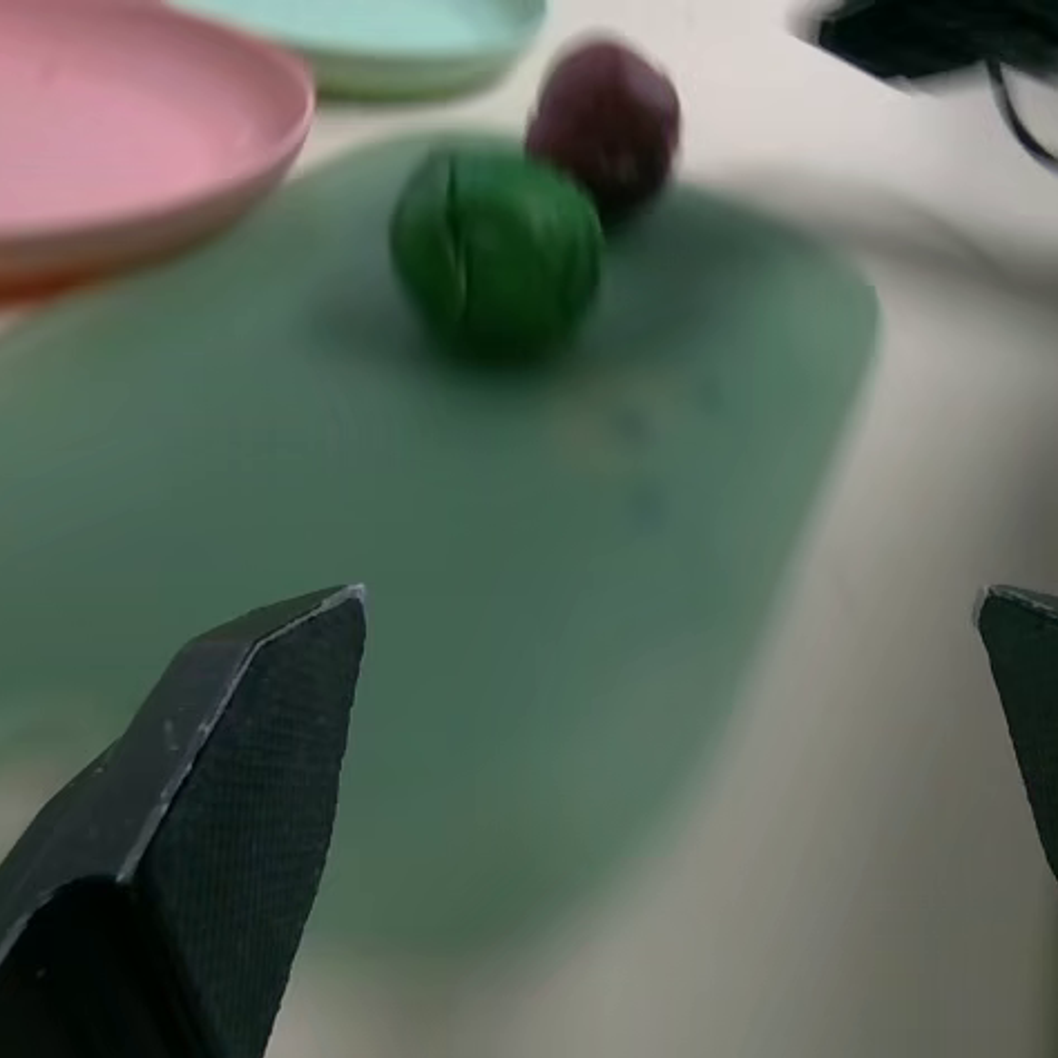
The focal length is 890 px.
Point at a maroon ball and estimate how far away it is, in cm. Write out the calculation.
Location: (606, 112)
Edge pixels: (550, 73), (669, 178)
Apparent size = √((669 - 550)² + (178 - 73)²) = 159 px
Actual size ≈ 5.3 cm
Depth = focal length · actual size / apparent size = 890 · 5.3 / 159 = 29.7 cm
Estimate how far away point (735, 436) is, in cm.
25.4
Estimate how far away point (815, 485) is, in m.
0.247
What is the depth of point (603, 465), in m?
0.235
